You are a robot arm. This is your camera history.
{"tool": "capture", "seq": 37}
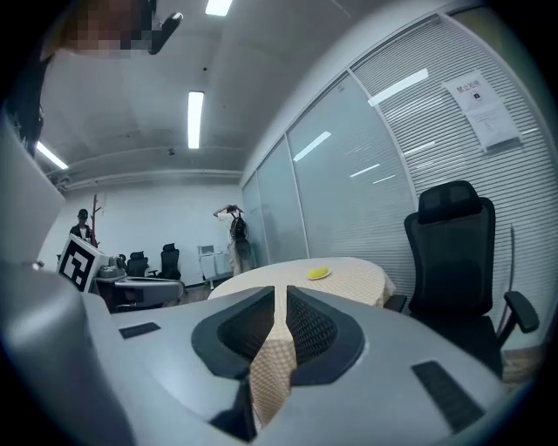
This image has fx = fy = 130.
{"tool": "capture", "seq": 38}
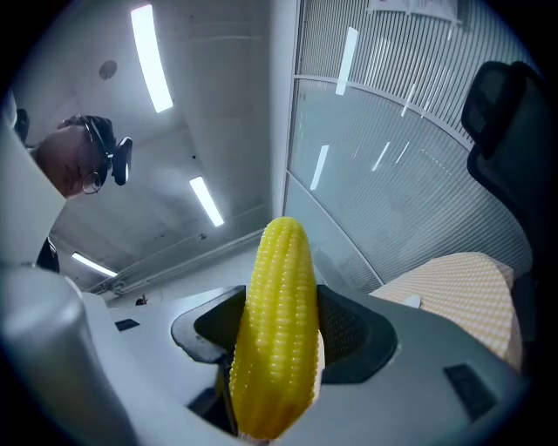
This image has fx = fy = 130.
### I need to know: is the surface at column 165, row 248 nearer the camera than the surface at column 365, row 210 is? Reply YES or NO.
NO

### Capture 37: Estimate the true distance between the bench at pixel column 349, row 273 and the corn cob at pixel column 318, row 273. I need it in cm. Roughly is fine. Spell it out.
sixteen centimetres

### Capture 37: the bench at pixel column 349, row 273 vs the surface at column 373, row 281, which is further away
the bench at pixel column 349, row 273

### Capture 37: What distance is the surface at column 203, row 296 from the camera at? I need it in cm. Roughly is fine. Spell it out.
two hundred eleven centimetres

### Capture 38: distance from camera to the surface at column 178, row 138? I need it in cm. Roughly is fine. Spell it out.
one hundred sixty-four centimetres

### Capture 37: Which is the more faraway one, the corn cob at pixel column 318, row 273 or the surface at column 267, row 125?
the surface at column 267, row 125

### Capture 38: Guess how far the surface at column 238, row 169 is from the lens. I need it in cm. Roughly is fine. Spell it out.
two hundred fifty-five centimetres

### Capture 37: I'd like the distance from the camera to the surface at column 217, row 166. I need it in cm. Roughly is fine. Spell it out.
three hundred eleven centimetres

